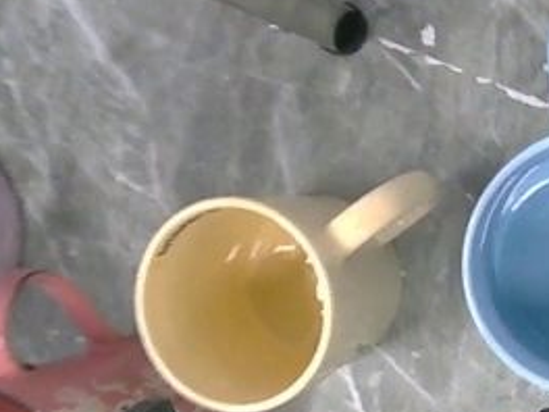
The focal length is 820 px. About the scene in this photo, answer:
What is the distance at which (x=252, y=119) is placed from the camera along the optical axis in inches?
15.77

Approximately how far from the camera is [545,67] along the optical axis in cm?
34.5

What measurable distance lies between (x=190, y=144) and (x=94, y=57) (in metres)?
0.069

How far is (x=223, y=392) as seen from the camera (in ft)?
1.034

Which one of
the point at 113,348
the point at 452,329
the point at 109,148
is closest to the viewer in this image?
the point at 452,329

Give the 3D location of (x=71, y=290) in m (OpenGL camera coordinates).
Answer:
(-0.090, -0.038, -0.371)

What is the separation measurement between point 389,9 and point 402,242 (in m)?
0.104

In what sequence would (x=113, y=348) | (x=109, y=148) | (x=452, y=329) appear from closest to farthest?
(x=452, y=329), (x=113, y=348), (x=109, y=148)

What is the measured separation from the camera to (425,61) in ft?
1.202

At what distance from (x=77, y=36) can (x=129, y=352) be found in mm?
165

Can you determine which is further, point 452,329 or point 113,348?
point 113,348

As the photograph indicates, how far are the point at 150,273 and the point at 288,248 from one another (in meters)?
0.086

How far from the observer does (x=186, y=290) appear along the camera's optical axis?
334 mm

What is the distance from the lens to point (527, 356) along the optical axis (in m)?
0.277

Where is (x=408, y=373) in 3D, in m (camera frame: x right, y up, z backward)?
(0.063, -0.078, -0.371)

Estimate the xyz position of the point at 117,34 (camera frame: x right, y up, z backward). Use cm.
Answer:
(-7.7, 8.4, -42.9)

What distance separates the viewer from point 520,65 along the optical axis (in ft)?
1.148

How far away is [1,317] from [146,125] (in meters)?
0.135

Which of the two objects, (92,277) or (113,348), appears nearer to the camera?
(113,348)

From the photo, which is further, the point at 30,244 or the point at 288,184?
the point at 30,244

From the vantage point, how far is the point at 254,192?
1.314 ft

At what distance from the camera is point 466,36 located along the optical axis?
0.359 meters

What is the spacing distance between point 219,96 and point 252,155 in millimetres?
33
